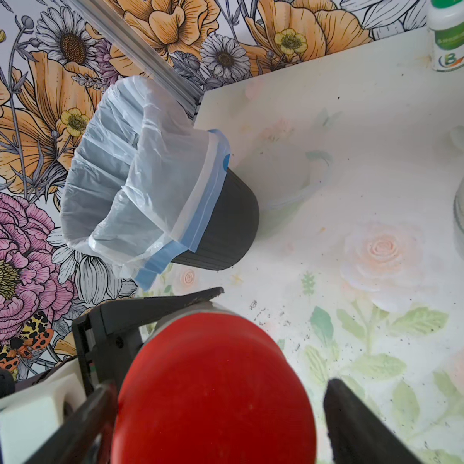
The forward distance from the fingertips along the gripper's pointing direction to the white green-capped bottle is 30.4 cm.
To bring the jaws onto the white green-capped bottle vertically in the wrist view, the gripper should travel 16.9 cm up.
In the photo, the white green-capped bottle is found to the right of the gripper.
